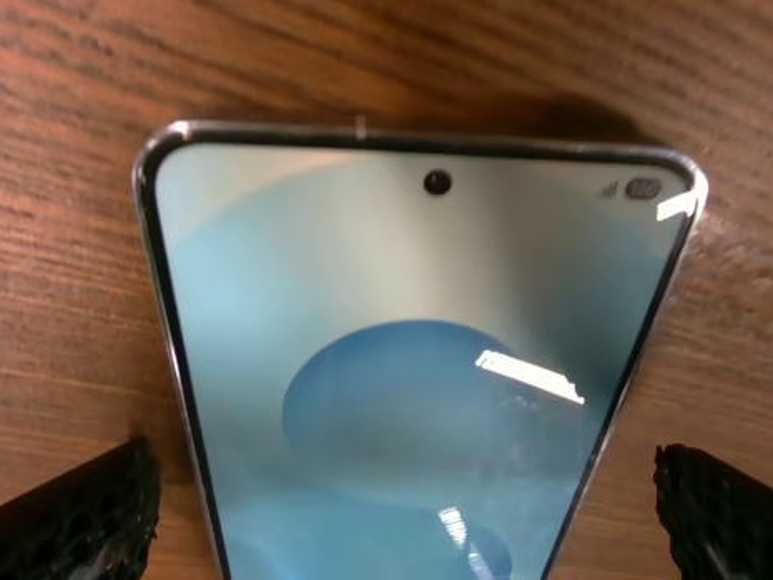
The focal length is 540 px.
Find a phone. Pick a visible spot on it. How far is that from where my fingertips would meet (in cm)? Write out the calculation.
Where the fingertips would meet: at (412, 473), depth ≈ 9.5 cm
Phone: at (411, 280), depth ≈ 7.6 cm
Forward = object depth − fingertip depth = 7.6 − 9.5 = -1.9 cm
Right of the fingertips ≈ 0.0 cm
Down from the fingertips ≈ -3.4 cm
Straight-line distance = √(forward² + right² + down²) = √((-1.9)² + 0.0² + (-3.4)²) = 3.9 cm
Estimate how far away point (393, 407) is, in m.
0.089
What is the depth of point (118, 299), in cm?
7.7
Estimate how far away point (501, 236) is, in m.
0.074
